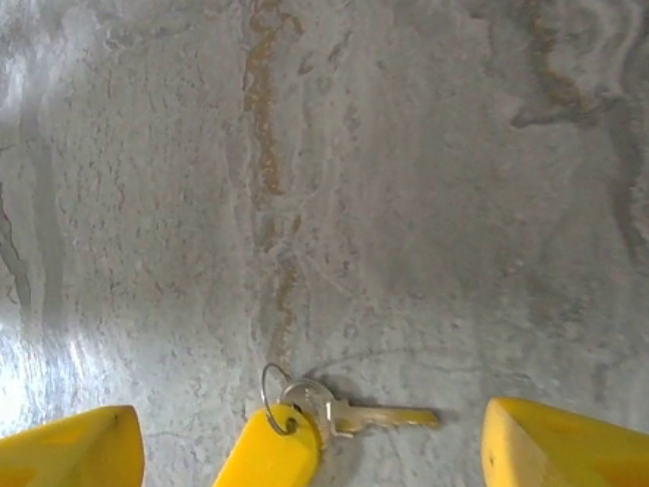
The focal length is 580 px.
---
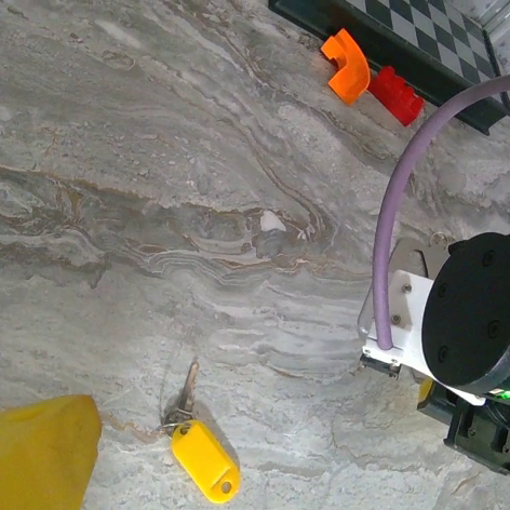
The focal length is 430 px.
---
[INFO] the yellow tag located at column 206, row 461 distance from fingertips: 16.2 cm
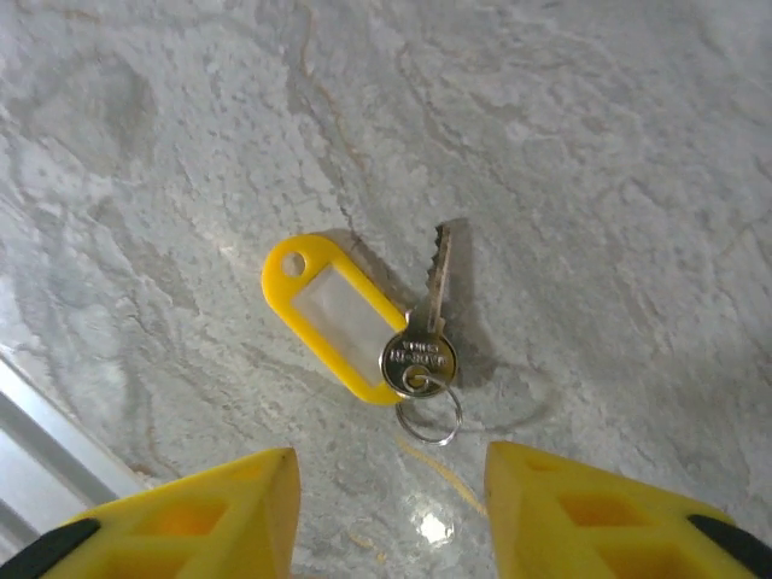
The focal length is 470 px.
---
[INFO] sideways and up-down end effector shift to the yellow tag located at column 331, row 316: 1.5 cm to the left / 1.6 cm up
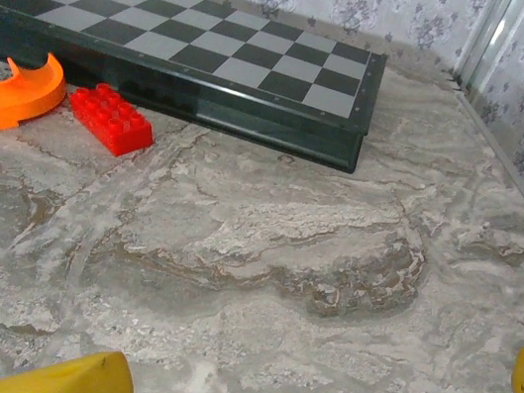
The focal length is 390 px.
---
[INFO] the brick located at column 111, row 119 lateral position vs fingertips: 15.0 cm to the left
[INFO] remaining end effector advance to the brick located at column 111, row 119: 21.5 cm
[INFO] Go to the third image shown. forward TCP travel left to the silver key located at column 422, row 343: 2.7 cm
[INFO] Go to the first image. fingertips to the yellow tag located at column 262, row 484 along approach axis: 3.3 cm
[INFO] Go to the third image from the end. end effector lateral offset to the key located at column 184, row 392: 7.1 cm to the left
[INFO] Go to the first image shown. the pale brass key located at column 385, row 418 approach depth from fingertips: 3.4 cm
